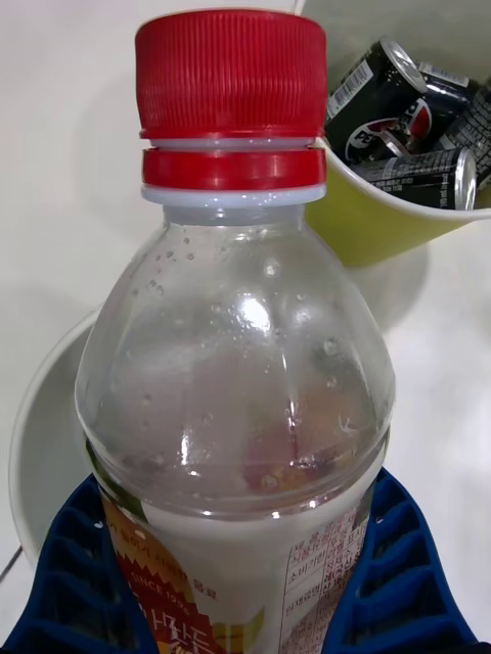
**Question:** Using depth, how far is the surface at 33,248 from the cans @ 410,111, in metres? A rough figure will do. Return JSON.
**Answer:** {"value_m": 0.39}

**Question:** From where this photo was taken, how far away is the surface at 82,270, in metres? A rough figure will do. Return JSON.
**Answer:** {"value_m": 0.44}

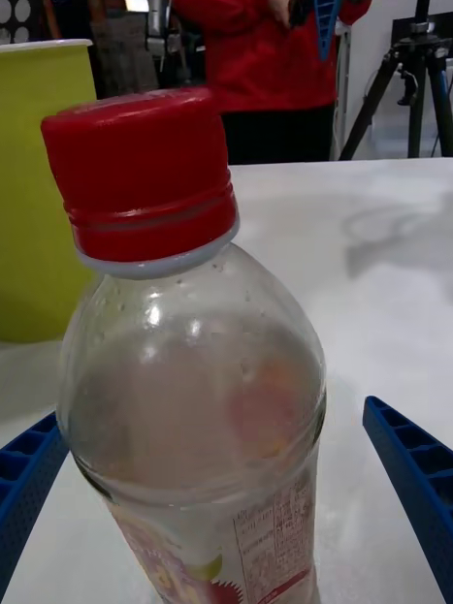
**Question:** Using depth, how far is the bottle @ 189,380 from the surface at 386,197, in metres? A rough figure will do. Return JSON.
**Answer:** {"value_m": 0.55}

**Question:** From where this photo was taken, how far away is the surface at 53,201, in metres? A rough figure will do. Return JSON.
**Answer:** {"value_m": 0.30}

